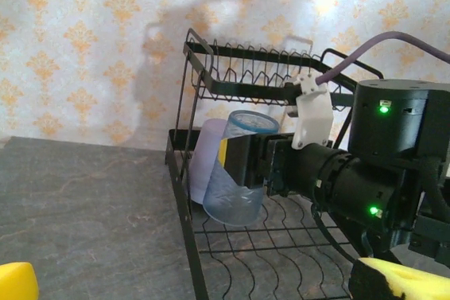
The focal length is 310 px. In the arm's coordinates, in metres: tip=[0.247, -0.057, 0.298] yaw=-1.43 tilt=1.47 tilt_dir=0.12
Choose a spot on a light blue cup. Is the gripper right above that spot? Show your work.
Light blue cup: pixel (234, 206)
Going straight down, the gripper lands: below the picture
Gap right in the picture ≈ 0.081 m
Gap up in the picture ≈ 0.254 m
Picture right, in the arm's axes = (cos(yaw), sin(yaw)) = (cos(-1.43), sin(-1.43)) = (0.140, -0.990)
Picture up, in the arm's axes = (-sin(yaw), cos(yaw)) = (0.990, 0.140)
Move = gap right × picture right + gap up × picture up = 0.081 × (0.140, -0.990) + 0.254 × (0.990, 0.140) = (0.263, -0.045) m
New position = tip + move = (0.247, -0.057) + (0.263, -0.045) = (0.510, -0.102) m
Distance to move = √(0.263² + (-0.045)²) = 0.267 m
Lined up (within 0.02 m)? 0.267 ≥ 0.02, so no
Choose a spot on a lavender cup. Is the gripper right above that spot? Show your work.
Lavender cup: pixel (207, 159)
Going straight down, the gripper lands: below the picture
Gap right in the picture ≈ 0.049 m
Gap up in the picture ≈ 0.354 m
Picture right, in the arm's axes = (cos(yaw), sin(yaw)) = (cos(-1.43), sin(-1.43)) = (0.140, -0.990)
Picture up, in the arm's axes = (-sin(yaw), cos(yaw)) = (0.990, 0.140)
Move = gap right × picture right + gap up × picture up = 0.049 × (0.140, -0.990) + 0.354 × (0.990, 0.140) = (0.357, 0.001) m
New position = tip + move = (0.247, -0.057) + (0.357, 0.001) = (0.604, -0.056) m
Distance to move = √(0.357² + 0.001²) = 0.357 m
Lined up (within 0.02 m)? 0.357 ≥ 0.02, so no
